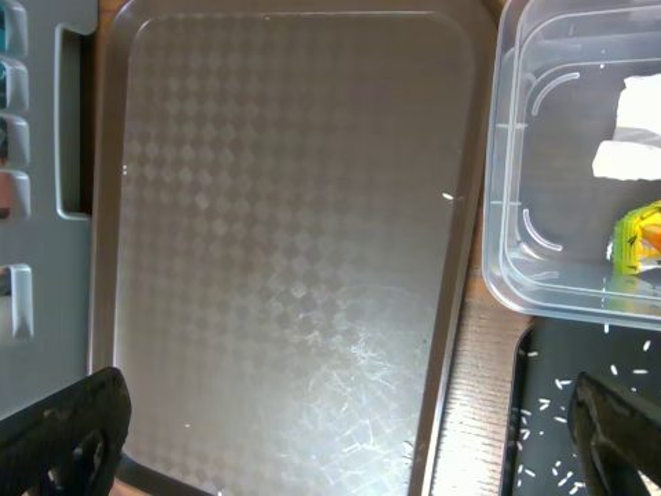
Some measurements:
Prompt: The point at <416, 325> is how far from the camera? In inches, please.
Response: 11.7 inches

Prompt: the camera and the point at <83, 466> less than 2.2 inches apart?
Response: no

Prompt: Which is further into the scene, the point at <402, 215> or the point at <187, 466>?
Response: the point at <187, 466>

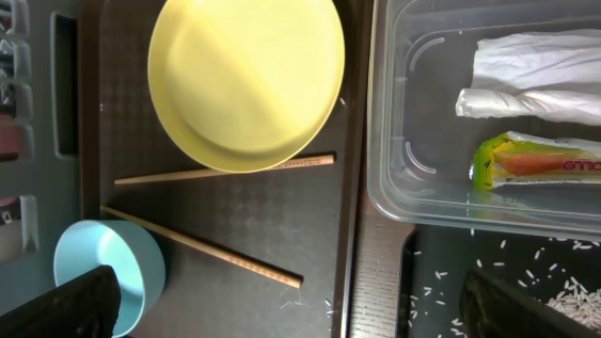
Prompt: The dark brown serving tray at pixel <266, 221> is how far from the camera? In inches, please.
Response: 12.6 inches

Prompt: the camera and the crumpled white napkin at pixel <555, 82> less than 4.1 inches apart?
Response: no

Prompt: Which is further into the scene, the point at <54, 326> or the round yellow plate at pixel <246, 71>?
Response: the round yellow plate at pixel <246, 71>

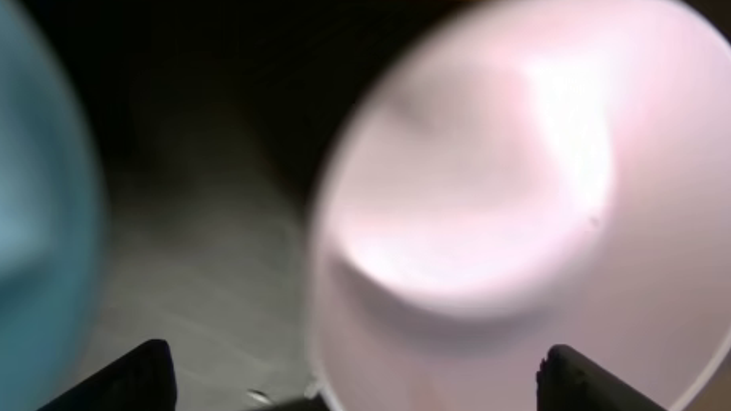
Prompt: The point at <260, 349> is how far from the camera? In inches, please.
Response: 6.0 inches

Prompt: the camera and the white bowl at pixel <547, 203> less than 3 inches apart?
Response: no

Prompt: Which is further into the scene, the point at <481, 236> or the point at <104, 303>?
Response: the point at <481, 236>

